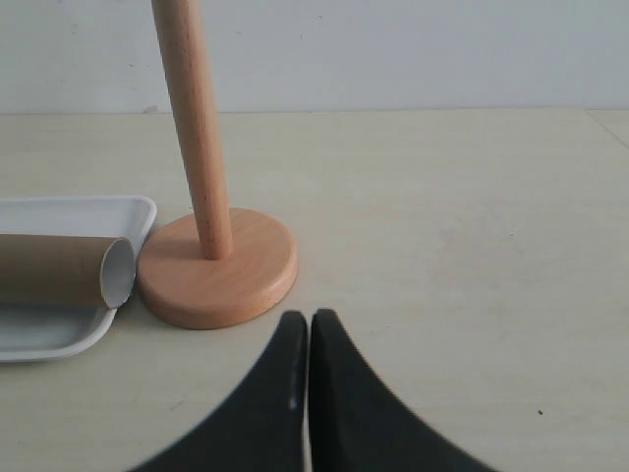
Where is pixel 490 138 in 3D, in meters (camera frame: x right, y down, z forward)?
(0.217, -0.094, 0.595)

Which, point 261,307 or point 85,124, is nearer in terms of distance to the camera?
point 261,307

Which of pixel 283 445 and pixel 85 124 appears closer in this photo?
pixel 283 445

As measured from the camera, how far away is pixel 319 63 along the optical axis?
0.630 meters

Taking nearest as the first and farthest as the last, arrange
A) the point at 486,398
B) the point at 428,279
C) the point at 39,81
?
the point at 486,398 < the point at 428,279 < the point at 39,81

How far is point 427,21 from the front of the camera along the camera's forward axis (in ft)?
1.957

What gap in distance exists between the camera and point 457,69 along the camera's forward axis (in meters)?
0.633

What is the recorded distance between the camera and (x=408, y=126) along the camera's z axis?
0.628 meters

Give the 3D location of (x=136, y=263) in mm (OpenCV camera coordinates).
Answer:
(-139, 37, 382)

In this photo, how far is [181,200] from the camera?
491 millimetres

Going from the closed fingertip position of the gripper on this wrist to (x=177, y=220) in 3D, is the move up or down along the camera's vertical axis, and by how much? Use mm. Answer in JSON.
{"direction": "up", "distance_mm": 27}

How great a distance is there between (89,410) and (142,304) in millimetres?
89

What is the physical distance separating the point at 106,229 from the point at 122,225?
0.014 metres

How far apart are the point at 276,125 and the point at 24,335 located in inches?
15.34

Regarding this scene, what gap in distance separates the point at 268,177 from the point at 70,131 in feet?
0.960

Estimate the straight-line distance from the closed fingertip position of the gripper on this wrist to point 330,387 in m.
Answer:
0.038

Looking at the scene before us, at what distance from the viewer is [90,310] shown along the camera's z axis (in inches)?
14.25

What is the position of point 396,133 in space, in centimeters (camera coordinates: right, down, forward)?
(10.5, -10.4, 61.2)

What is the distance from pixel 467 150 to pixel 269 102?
26.9 centimetres

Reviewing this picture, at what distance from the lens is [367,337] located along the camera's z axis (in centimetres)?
34.0

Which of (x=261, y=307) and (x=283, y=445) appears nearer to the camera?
(x=283, y=445)

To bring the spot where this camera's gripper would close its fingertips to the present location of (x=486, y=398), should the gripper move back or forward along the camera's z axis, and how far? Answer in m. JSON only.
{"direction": "forward", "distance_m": 0.179}

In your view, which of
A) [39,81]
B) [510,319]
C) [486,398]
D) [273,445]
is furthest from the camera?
[39,81]

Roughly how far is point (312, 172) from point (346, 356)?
44.8 centimetres

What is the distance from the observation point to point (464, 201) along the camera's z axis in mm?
481

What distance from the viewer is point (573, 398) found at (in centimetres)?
29.8

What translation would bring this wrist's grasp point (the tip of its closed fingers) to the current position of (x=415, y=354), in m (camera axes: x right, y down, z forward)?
(0.069, 0.062, 0.207)
